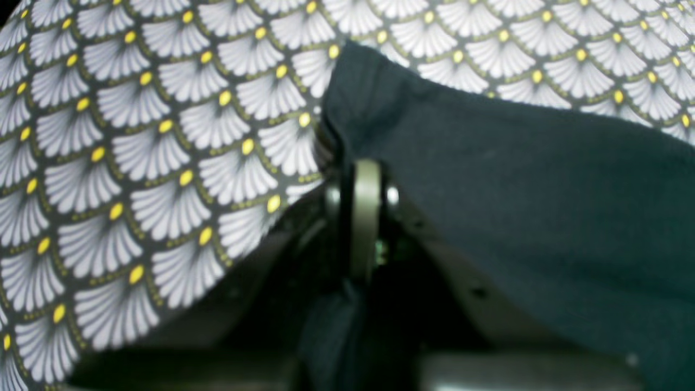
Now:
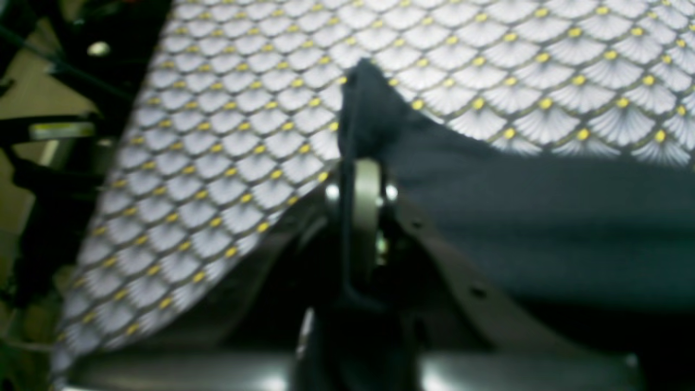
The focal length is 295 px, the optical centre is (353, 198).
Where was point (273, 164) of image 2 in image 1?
[136, 251]
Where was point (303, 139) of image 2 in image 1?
[206, 212]
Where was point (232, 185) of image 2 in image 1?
[38, 280]
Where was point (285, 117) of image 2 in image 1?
[183, 159]
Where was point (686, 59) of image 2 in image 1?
out of view
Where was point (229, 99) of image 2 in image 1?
[83, 91]
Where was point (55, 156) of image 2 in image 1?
out of view
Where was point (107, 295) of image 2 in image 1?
out of view
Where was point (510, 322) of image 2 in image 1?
on the gripper
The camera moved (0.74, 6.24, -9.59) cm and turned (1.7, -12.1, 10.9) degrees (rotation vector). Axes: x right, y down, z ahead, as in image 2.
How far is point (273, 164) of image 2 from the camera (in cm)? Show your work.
In image 1: (136, 251)
Lens distortion: small
With the camera's turn undone = (136, 251) rotated by (-1.7, 12.1, -10.9) degrees = (231, 284)
Shift in y = 284 - 164 = 120 px
Pixels from centre = 284 - 198 = 86 px
Depth = (focal length × move down - pixels from centre × move ahead) / shift = (295 × 6.24 - 86 × (-9.59)) / 120 = (1840.8 - (-824.74)) / 120 = 2665.54 / 120 = 22.2 cm
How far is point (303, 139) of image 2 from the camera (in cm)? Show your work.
In image 1: (206, 212)
Lens distortion: small
With the camera's turn undone = (206, 212) rotated by (-1.7, 12.1, -10.9) degrees = (282, 239)
Shift in y = 239 - 139 = 100 px
Pixels from centre = 239 - 198 = 41 px
Depth = (focal length × move down - pixels from centre × move ahead) / shift = (295 × 6.24 - 41 × (-9.59)) / 100 = (1840.8 - (-393.19)) / 100 = 2233.99 / 100 = 22.3 cm
